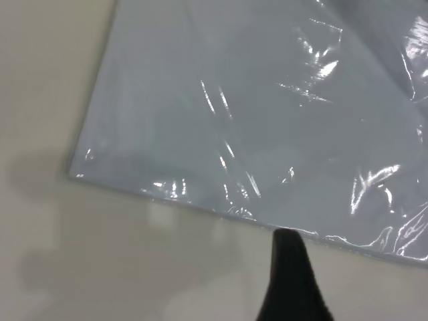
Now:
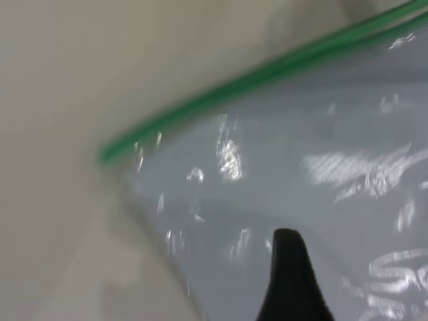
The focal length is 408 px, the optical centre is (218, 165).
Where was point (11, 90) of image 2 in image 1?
out of view
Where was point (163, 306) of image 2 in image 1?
[86, 256]
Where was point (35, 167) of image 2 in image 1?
[7, 66]
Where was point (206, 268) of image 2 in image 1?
[143, 234]
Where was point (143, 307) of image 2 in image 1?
[65, 249]
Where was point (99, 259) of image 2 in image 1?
[38, 185]
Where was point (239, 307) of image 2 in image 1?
[160, 283]
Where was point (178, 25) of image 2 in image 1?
out of view
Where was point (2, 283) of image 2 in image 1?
out of view
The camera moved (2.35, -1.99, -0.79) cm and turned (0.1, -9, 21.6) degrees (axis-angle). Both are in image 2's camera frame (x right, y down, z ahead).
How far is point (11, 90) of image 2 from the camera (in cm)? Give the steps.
Match in image 1: out of view, so can't triangulate
Depth ≈ 31.8 cm
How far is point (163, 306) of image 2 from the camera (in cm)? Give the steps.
Match in image 1: (86, 256)
Lens distortion: small
With the camera's turn undone = (86, 256) rotated by (-0.1, 9, -21.6) degrees = (193, 283)
Shift in x = 193 - 163 = 30 px
Pixels from centre = 193 - 218 = -25 px
Depth = (focal length × move right - pixels from centre × move ahead) / shift = (408 × 2.35 - (-25) × (-0.79)) / 30 = (958.8 - 19.75) / 30 = 939.05 / 30 = 31.3 cm
